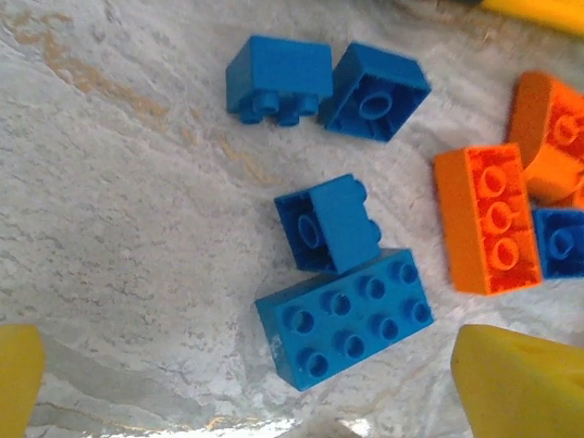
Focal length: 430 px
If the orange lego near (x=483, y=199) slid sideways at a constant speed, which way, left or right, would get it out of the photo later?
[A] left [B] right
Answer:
[A]
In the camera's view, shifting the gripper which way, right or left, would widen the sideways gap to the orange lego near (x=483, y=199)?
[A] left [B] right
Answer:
[A]
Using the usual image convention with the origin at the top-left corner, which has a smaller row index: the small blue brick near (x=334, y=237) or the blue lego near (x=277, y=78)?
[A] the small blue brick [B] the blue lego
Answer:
[B]
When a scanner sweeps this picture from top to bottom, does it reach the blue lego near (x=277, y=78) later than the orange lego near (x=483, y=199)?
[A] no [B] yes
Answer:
[A]
